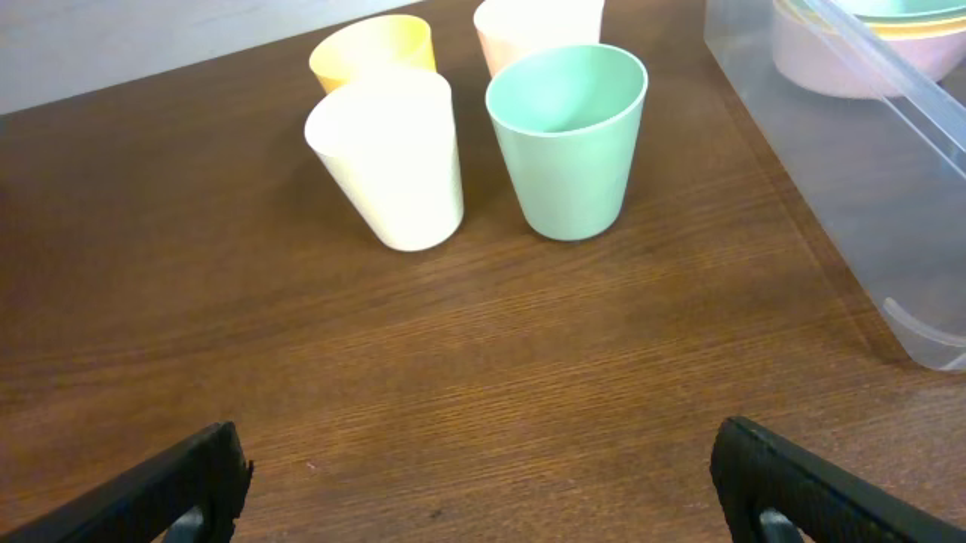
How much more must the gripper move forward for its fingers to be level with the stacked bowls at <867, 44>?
Approximately 5.6 inches.
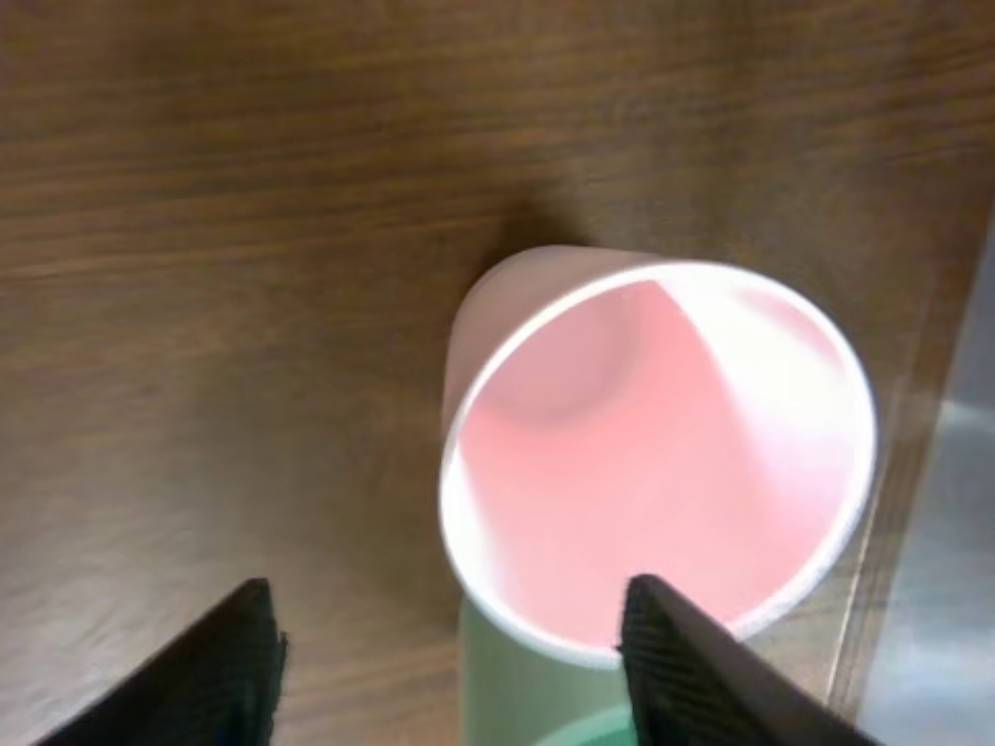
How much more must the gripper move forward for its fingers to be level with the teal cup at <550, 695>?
Approximately 1.0 inches.
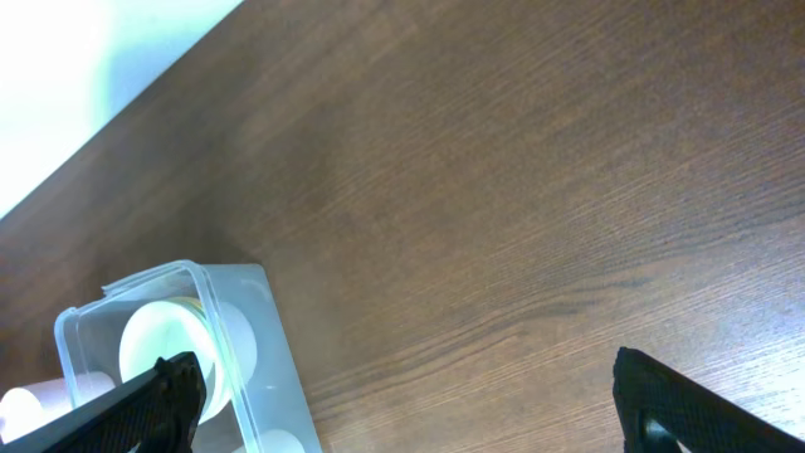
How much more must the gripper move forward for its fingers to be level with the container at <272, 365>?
Approximately 8.5 inches.
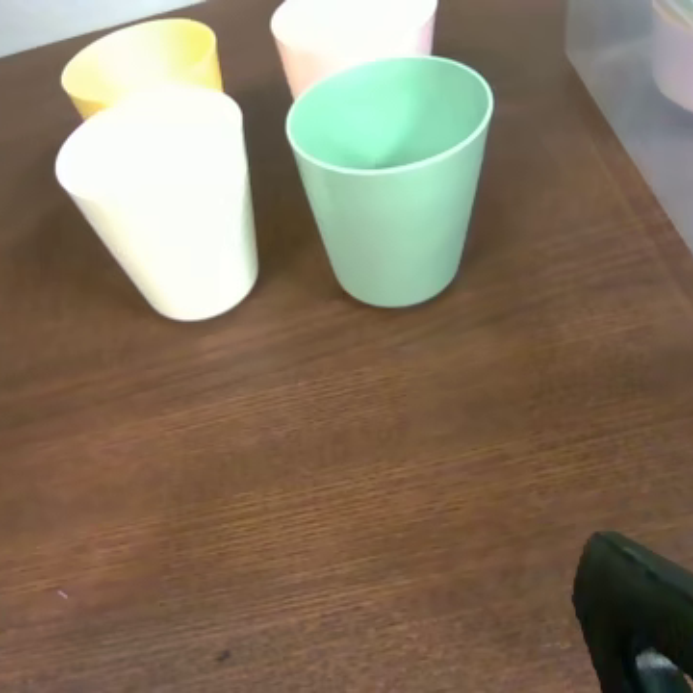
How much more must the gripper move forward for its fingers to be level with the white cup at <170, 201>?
Approximately 6.5 inches.
